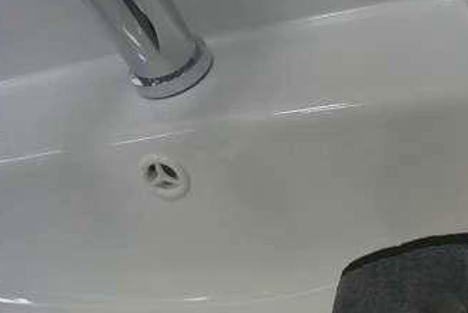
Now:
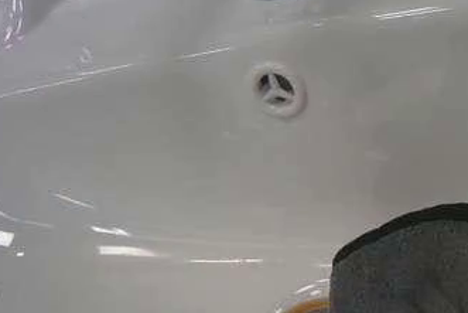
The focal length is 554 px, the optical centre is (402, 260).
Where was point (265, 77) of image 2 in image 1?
[152, 165]
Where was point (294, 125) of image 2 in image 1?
[181, 203]
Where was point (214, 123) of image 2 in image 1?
[110, 204]
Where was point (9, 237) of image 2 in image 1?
out of view
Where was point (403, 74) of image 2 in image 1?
[269, 162]
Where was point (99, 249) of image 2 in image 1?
out of view
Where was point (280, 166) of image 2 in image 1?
[172, 237]
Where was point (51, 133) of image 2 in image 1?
out of view
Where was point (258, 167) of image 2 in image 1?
[152, 239]
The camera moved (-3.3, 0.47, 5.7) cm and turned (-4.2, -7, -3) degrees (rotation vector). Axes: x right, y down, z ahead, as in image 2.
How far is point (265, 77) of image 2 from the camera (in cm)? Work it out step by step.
Match in image 1: (152, 165)
Lens distortion: small
Corrected for the turn = (152, 165) rotated by (4.2, 7, 3) degrees = (232, 117)
Shift in y = 117 − 77 = 40 px
Pixels from centre = 117 − 260 = -143 px
Depth = (focal length × move down − pixels from centre × move ahead) / shift = (554 × 0.47 − (-143) × 5.7) / 40 = (260.38 − (-815.1)) / 40 = 1075.48 / 40 = 26.9 cm
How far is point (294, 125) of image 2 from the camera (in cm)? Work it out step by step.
Match in image 1: (181, 203)
Lens distortion: small
Corrected for the turn = (181, 203) rotated by (4.2, 7, 3) degrees = (258, 155)
Shift in x = 258 − 294 = -36 px
Pixels from centre = 258 − 402 = -144 px
Depth = (focal length × move right − pixels from centre × move ahead) / shift = (554 × (-3.3) − (-144) × 5.7) / (-36) = (-1828.2 − (-820.8)) / (-36) = -1007.4 / (-36) = 28.0 cm
